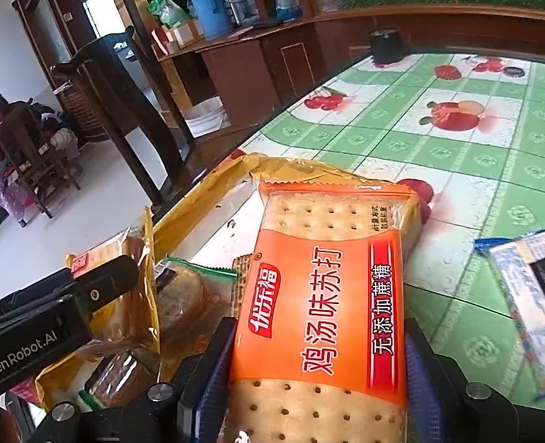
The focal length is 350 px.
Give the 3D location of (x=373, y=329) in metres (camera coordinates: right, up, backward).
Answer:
(0.030, -0.033, -0.100)

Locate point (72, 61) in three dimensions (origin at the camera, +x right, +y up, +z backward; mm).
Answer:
(-525, 405, -716)

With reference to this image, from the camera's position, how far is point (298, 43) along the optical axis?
1.342m

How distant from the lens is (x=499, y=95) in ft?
1.188

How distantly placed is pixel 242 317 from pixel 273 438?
40 millimetres

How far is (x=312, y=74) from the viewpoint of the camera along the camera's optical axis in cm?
142.7

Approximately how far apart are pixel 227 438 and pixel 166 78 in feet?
7.405

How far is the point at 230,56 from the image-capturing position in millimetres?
1477

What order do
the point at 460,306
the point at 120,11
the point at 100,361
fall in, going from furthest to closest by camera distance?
the point at 120,11 → the point at 100,361 → the point at 460,306

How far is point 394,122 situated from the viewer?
382 millimetres

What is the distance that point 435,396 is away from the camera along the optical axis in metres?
0.068

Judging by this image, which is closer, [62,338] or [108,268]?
[62,338]

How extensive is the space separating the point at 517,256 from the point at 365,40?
127.7 cm

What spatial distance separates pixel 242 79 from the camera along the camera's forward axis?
1.533 m

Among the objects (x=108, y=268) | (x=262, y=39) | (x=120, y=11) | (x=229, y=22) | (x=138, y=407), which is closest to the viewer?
(x=138, y=407)

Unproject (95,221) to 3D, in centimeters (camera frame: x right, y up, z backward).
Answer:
(-121.3, 0.7, -216.2)

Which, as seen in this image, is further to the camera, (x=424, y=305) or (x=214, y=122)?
(x=214, y=122)

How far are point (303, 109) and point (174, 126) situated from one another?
869 millimetres

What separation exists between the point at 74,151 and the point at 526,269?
3561 millimetres

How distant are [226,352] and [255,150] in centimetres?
34.9

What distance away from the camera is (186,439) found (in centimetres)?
6.5

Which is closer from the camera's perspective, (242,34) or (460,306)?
(460,306)

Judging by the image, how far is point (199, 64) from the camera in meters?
1.979
